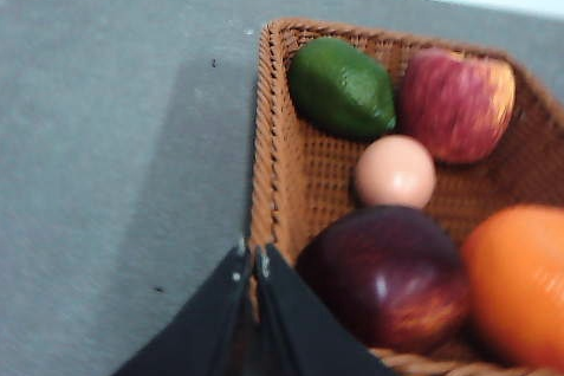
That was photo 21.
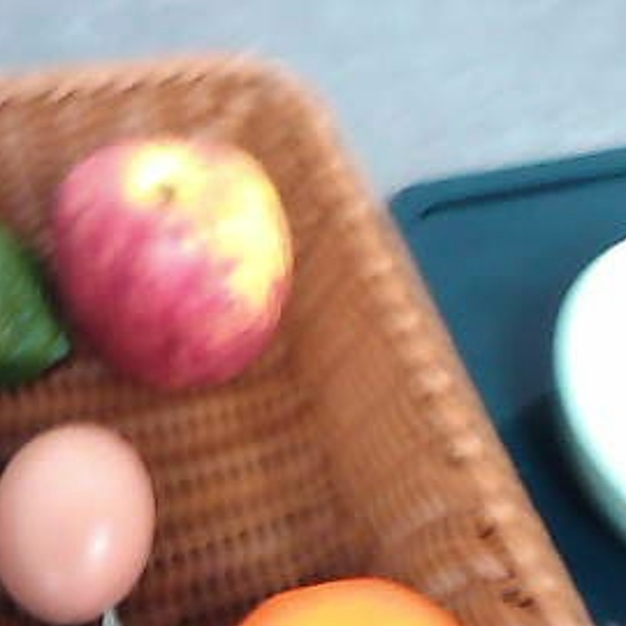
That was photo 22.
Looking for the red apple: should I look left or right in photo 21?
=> right
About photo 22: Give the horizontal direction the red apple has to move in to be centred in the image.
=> right
